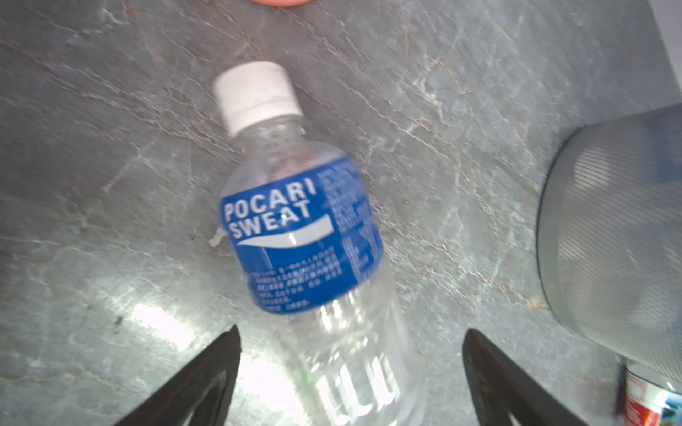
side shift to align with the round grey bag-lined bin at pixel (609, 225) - 8 inches right
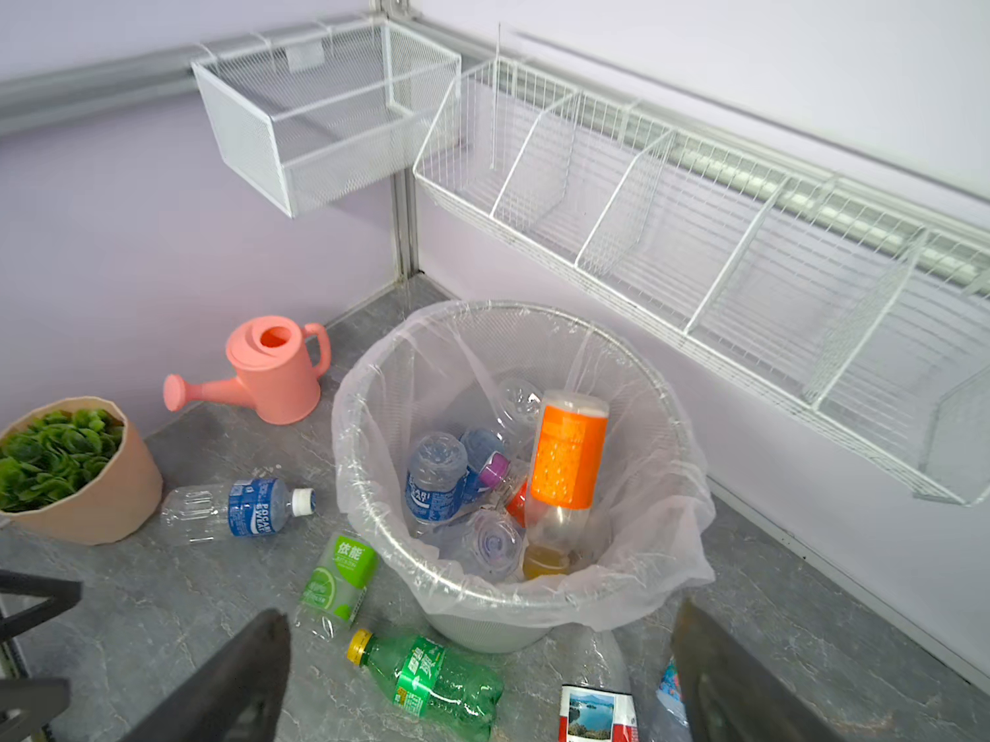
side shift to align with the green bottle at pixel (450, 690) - 1 inch left
